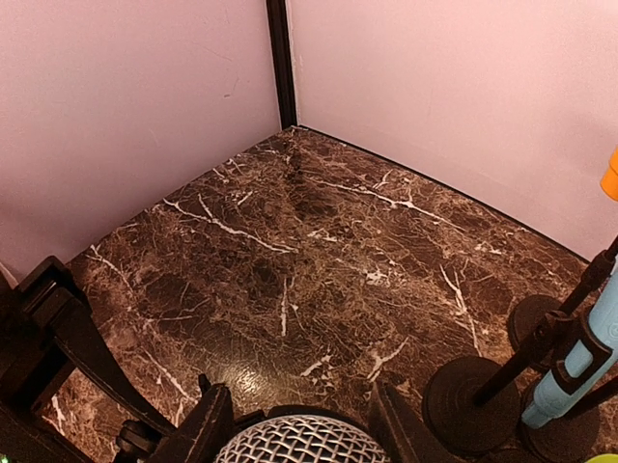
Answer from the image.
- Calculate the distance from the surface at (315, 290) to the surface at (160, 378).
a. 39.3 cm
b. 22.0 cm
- b
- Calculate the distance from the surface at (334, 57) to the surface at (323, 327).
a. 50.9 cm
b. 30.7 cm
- a
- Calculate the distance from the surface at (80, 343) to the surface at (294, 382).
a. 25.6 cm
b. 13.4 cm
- a
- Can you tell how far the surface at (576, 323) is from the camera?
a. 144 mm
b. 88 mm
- a
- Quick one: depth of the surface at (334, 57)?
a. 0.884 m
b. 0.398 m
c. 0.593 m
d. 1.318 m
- c
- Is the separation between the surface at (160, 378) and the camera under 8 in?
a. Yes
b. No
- b
